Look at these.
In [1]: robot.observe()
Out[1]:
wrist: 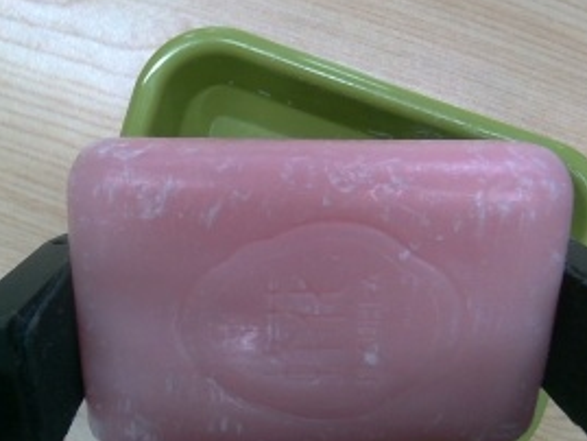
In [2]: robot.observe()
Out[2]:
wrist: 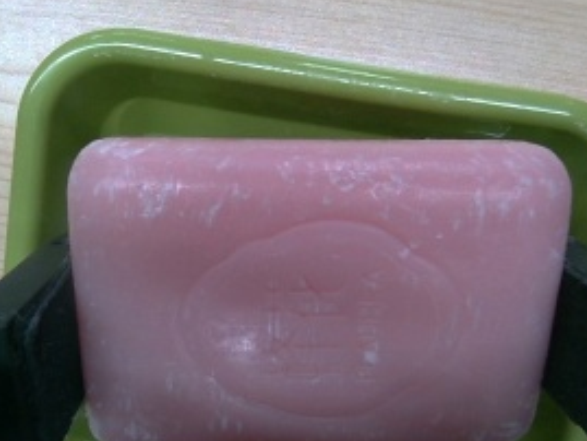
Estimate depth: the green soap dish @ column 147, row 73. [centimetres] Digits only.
9.8

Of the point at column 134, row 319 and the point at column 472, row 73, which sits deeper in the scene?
point at column 472, row 73

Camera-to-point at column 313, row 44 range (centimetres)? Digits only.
13.1

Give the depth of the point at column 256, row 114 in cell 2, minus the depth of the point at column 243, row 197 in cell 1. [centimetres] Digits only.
5.0

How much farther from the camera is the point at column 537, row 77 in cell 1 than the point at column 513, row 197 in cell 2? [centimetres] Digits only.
9.5

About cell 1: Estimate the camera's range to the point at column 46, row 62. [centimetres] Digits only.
14.9

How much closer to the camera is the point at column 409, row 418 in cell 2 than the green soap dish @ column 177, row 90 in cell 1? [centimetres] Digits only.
4.9

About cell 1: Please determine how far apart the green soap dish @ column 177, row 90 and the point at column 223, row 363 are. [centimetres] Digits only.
7.9

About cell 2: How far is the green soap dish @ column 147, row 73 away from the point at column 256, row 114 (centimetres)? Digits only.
2.7

